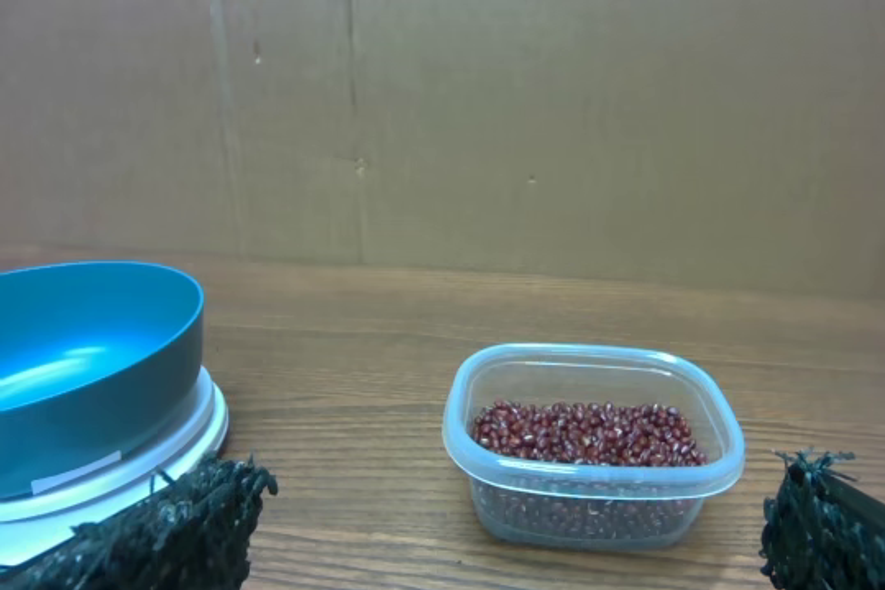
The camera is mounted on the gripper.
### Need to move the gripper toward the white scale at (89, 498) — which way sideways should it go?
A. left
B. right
A

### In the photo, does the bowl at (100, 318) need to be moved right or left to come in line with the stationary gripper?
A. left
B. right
B

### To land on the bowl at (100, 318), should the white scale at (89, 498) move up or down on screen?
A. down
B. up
B

